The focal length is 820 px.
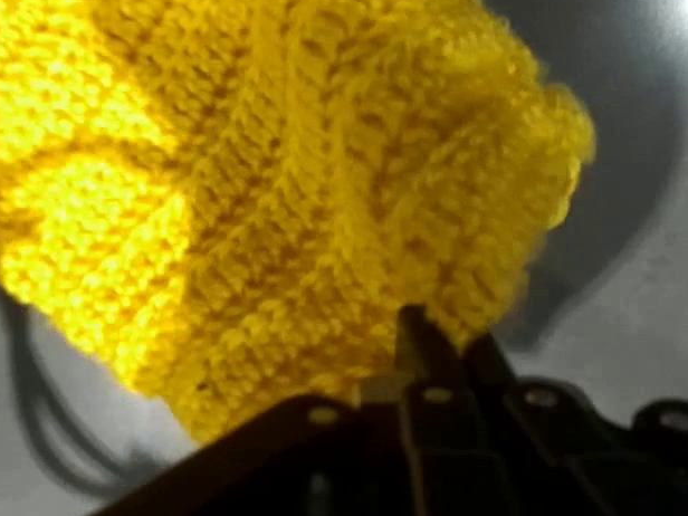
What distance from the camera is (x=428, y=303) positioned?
16.8cm

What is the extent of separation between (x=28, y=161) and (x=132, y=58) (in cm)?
3.9

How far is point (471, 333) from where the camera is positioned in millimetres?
156

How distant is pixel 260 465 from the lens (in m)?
0.107

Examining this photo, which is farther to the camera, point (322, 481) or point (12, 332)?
point (12, 332)

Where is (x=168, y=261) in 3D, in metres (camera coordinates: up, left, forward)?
(-0.001, 0.044, 0.203)

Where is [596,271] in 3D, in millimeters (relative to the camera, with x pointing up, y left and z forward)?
(-5, -86, 285)

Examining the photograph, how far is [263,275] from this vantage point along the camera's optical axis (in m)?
0.196

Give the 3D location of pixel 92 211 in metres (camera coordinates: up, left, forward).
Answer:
(0.012, 0.065, 0.208)

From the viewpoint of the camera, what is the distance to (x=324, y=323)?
0.621 ft

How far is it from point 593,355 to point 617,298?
0.070 ft

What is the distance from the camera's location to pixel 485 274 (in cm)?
16.8

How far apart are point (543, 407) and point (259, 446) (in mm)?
45

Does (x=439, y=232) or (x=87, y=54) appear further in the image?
(x=87, y=54)

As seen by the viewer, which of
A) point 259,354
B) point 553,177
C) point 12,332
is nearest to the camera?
point 553,177

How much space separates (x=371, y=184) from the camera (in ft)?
0.581

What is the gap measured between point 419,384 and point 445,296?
4.0cm

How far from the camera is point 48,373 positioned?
27.2 cm

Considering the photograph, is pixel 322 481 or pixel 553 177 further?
pixel 553 177

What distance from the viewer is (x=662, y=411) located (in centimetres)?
12.5

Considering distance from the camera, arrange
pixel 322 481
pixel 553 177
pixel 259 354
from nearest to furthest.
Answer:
pixel 322 481
pixel 553 177
pixel 259 354

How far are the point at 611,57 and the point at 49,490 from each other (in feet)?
0.786

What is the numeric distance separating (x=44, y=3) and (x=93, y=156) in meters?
0.042
